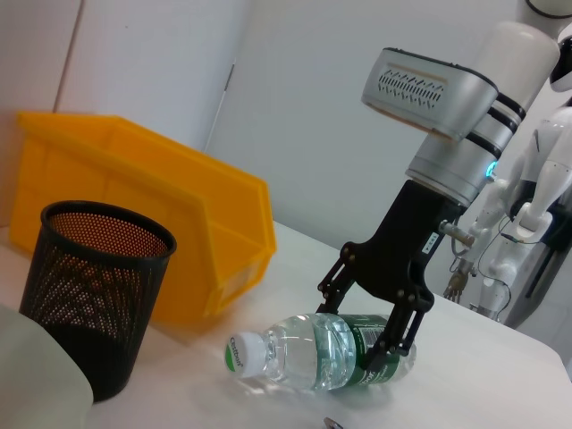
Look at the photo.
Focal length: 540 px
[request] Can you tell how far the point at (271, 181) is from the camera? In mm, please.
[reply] It's roughly 893 millimeters from the lens.
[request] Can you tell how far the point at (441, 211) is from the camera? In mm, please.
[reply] It's roughly 432 millimeters from the lens.
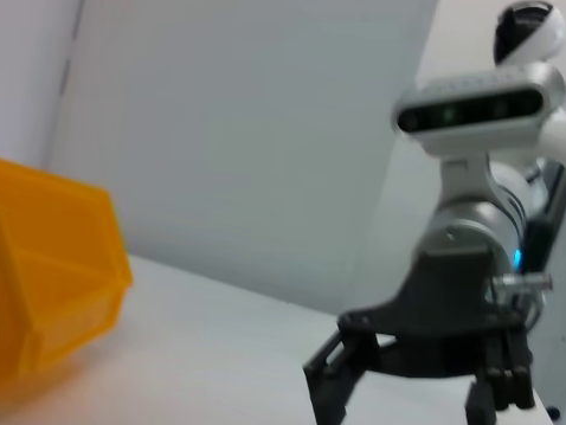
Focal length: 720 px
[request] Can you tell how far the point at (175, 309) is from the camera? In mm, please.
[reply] It's roughly 684 millimeters from the lens.
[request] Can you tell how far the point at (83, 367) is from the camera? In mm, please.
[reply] It's roughly 503 millimeters from the lens.
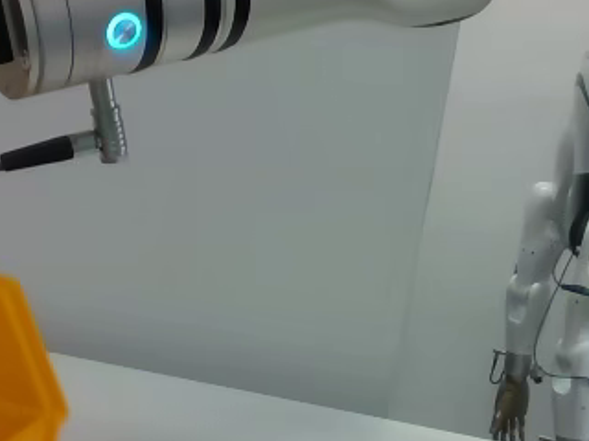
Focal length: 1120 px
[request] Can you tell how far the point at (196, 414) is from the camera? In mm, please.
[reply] It's roughly 758 millimeters from the lens.
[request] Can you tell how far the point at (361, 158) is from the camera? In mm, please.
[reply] It's roughly 846 millimeters from the lens.
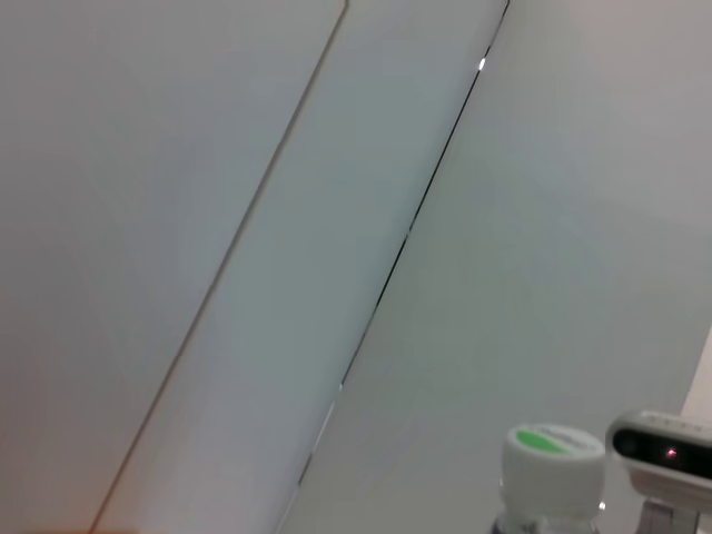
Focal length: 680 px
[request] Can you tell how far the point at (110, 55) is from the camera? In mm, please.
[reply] It's roughly 402 millimeters from the lens.
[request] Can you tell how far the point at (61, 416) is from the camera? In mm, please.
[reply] It's roughly 460 millimeters from the lens.
